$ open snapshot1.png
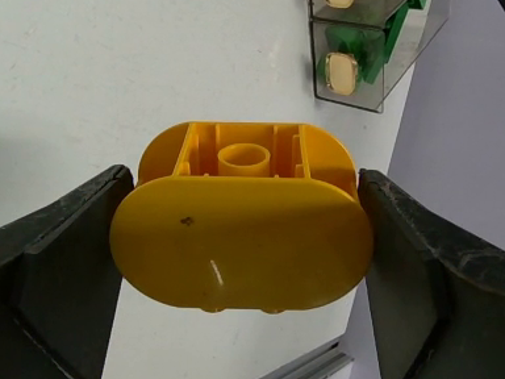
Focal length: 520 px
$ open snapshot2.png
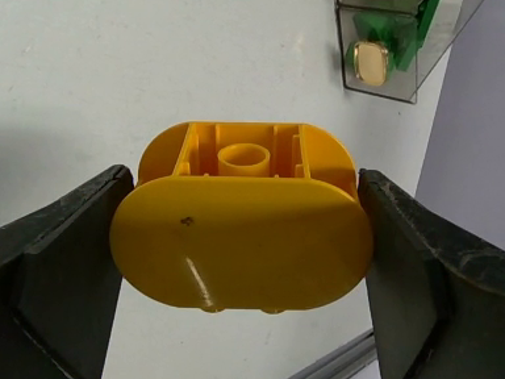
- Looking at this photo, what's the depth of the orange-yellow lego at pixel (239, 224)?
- 11.4 centimetres.
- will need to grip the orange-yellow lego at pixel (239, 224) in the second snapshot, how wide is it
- 5.6 centimetres.
